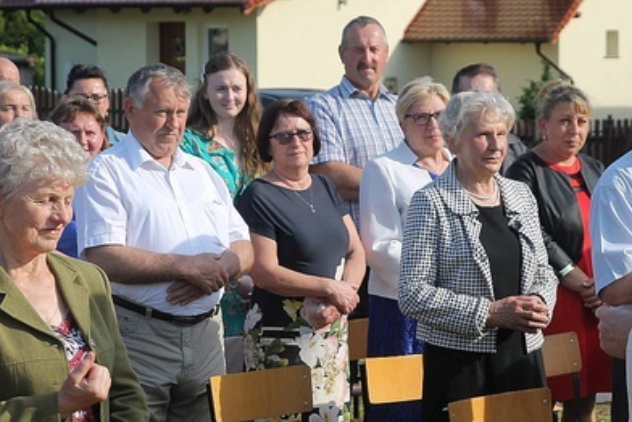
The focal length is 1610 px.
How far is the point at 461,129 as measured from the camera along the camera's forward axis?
6083 mm

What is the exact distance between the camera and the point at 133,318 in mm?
5871

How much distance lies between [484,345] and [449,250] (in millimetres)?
378

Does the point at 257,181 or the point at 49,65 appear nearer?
the point at 257,181

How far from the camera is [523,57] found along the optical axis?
3091 centimetres

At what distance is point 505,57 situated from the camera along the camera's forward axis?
31.1 m

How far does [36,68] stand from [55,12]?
13.0 metres

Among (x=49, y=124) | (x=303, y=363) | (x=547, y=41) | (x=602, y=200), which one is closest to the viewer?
(x=49, y=124)

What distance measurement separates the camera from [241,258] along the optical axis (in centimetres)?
598

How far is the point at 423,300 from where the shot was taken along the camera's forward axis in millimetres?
5886

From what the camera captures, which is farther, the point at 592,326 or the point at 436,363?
the point at 592,326

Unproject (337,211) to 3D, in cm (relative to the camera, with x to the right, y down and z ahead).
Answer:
(9, 0, 692)

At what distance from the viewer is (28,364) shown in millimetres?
4224

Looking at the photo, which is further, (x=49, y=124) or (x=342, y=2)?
(x=342, y=2)

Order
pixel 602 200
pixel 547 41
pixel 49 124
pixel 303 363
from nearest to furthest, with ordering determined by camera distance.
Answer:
pixel 49 124 → pixel 602 200 → pixel 303 363 → pixel 547 41

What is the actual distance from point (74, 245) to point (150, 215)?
103 centimetres

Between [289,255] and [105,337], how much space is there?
7.36 ft

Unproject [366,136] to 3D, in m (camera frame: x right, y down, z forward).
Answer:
(0.26, -0.38, 8.19)

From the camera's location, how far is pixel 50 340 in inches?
169

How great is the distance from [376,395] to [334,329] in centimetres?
60

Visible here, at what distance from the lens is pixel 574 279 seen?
6.91 m

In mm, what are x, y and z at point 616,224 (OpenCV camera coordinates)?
(996, 46, 5290)

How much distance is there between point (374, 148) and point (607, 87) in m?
24.7
